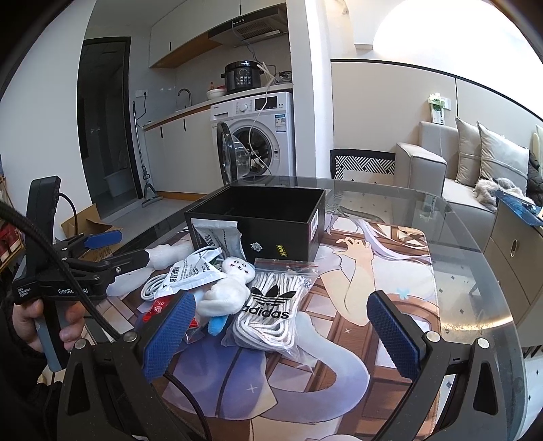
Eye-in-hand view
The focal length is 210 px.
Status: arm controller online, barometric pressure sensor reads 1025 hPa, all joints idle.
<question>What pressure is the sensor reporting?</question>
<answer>The sensor is reporting 1025 hPa.</answer>
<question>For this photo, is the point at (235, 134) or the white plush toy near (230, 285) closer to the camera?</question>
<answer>The white plush toy near (230, 285)</answer>
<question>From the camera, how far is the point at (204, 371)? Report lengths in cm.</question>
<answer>14.6 cm</answer>
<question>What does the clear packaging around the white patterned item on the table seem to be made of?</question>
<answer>It seems to be made of thin, transparent plastic.</answer>
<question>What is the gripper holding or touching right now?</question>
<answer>No gripper can be clearly seen holding anything; a person's hand grips the black handheld device at the left.</answer>
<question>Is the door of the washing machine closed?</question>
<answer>No, it's open.</answer>
